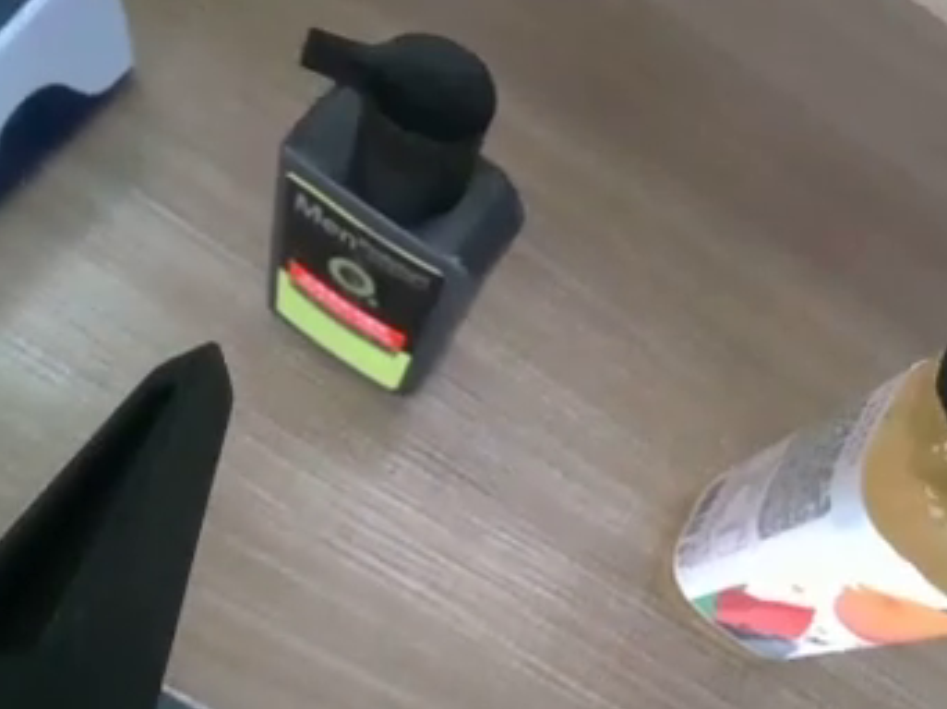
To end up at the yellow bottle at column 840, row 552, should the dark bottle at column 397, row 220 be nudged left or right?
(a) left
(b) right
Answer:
(b) right
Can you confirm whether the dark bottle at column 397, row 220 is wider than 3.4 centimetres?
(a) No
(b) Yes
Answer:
(b) Yes
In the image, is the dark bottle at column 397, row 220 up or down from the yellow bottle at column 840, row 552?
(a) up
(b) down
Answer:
(a) up
